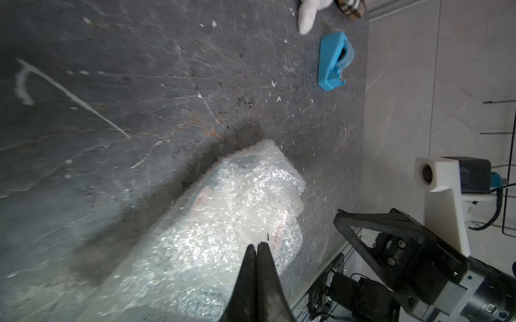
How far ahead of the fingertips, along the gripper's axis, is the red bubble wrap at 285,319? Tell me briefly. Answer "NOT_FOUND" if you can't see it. NOT_FOUND
